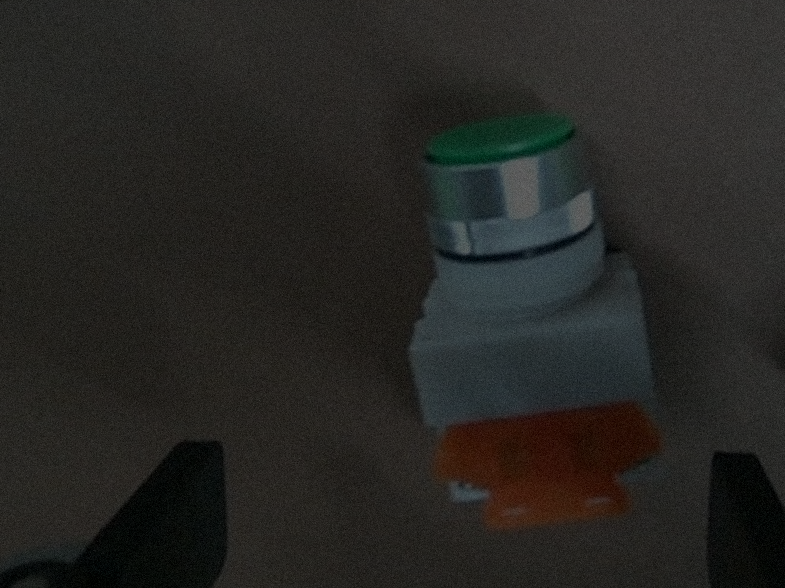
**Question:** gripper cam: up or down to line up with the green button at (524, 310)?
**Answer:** up

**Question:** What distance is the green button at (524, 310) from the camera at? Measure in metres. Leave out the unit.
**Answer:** 0.142

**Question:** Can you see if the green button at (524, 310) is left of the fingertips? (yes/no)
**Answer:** No

